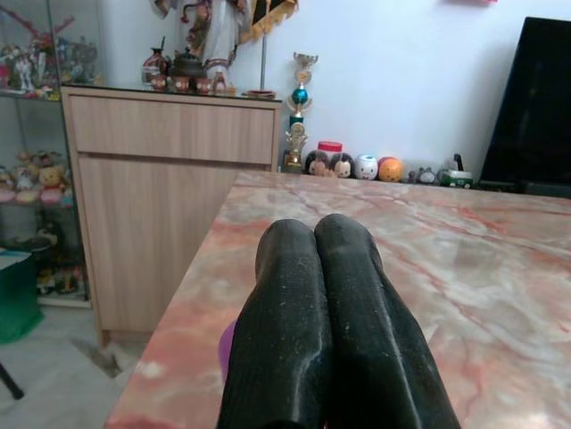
From the lens, the point at (120, 208) is about 42.4 inches away.
The z-distance from the camera to the point at (265, 48) is 56.8 inches.
Seen from the camera, the point at (169, 131) lies at a depth of 39.1 inches.
The distance from the point at (156, 180) to the point at (163, 197) is 2.1 inches.
